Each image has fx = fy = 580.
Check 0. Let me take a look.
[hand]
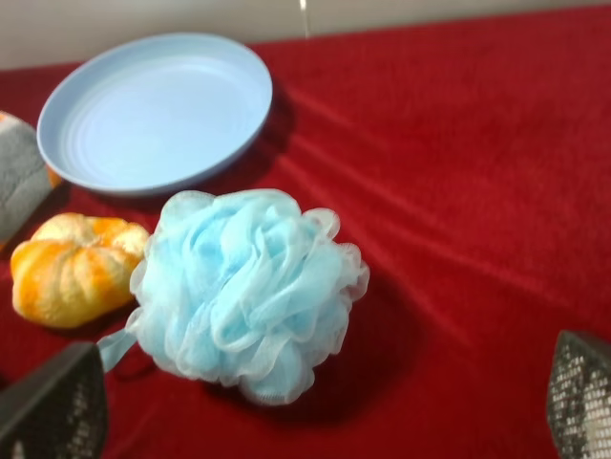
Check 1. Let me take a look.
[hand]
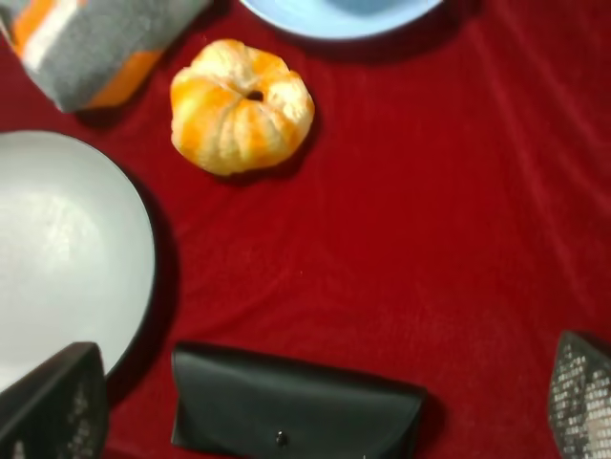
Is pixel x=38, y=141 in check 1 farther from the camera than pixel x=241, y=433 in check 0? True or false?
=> true
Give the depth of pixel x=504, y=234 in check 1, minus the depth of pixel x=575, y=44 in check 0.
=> -17 cm
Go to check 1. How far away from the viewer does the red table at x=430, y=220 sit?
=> approx. 43 cm
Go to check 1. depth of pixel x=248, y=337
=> approx. 43 cm
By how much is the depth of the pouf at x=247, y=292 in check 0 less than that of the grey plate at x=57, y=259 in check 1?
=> 13 cm
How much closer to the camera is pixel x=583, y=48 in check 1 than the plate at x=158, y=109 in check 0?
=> 14 cm
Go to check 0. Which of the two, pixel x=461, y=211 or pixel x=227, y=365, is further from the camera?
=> pixel x=461, y=211
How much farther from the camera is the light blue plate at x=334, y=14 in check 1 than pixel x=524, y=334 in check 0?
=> 7 cm
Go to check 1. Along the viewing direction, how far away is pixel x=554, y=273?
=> approx. 42 cm
